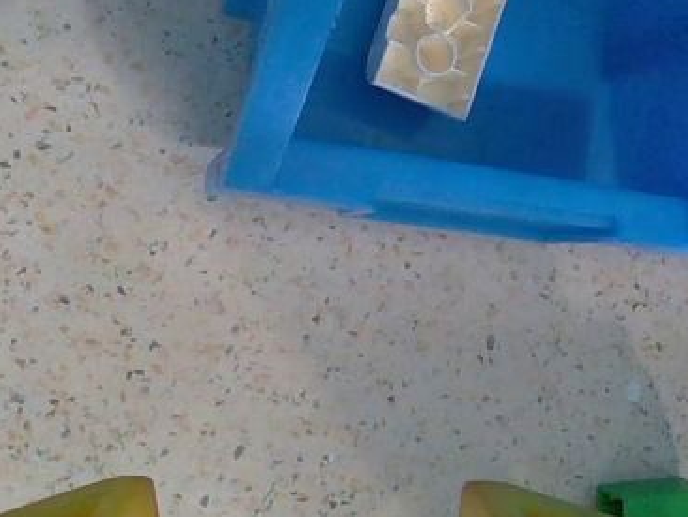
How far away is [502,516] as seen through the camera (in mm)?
79

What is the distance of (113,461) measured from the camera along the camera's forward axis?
222 millimetres

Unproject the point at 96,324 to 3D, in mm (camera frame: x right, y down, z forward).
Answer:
(-76, 20, 220)

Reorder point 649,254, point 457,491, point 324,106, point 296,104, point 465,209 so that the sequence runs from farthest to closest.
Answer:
point 649,254 > point 457,491 > point 324,106 > point 465,209 > point 296,104

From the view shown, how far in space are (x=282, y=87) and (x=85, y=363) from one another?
118 millimetres

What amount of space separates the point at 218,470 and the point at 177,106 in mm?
117

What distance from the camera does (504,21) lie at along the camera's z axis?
0.847 ft

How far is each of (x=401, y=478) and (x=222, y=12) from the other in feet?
0.542

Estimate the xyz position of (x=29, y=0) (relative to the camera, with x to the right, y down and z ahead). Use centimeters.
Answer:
(-9.4, -7.7, 21.2)

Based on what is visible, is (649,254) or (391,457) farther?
(649,254)

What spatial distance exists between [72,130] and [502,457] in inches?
7.21

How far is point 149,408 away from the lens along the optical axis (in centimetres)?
22.6

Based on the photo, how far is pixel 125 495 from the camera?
0.082 meters

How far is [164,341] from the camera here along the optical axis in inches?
8.93

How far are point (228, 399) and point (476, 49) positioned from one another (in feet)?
0.441

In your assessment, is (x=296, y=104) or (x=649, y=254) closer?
(x=296, y=104)

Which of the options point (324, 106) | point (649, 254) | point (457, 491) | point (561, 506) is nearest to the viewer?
point (561, 506)

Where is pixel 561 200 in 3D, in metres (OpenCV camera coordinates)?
(0.059, -0.016, 0.205)

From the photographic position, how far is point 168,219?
226 millimetres

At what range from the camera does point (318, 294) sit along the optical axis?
0.242m

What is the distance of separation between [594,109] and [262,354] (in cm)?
14.6

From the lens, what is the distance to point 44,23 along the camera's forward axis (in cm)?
21.3
